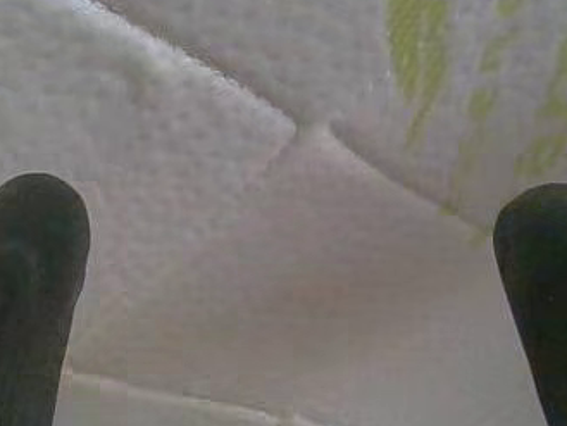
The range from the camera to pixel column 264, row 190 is 17.0 centimeters.
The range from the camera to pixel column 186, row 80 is 13.9 centimeters.
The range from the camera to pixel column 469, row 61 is 15.9 centimeters.
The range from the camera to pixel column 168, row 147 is 15.1 centimeters.
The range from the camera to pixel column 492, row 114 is 17.4 centimeters.
